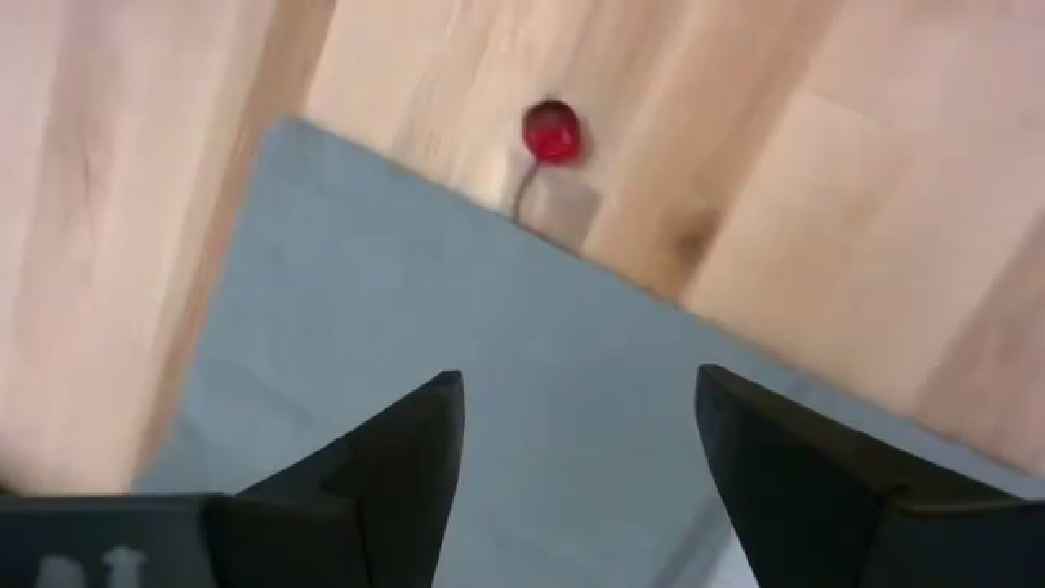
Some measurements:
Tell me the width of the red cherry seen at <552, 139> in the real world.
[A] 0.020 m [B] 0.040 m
[A]
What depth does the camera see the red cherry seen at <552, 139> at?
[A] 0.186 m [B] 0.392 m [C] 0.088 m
[A]
